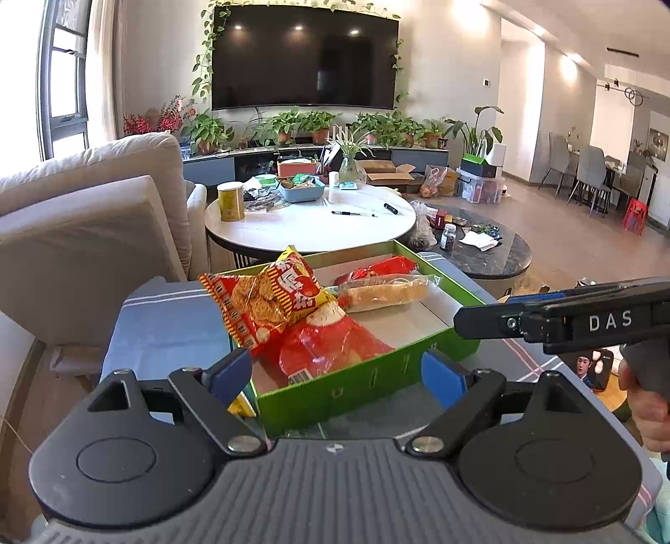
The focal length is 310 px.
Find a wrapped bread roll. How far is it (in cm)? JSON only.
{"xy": [384, 291], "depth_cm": 37.2}
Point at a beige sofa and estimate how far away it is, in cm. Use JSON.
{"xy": [83, 227], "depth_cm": 39.1}
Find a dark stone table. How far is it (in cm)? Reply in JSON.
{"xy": [504, 259], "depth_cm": 99.2}
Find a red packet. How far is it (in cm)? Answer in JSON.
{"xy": [377, 267], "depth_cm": 40.7}
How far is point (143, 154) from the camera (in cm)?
46.9
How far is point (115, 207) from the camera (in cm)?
40.3
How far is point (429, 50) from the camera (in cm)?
231.4
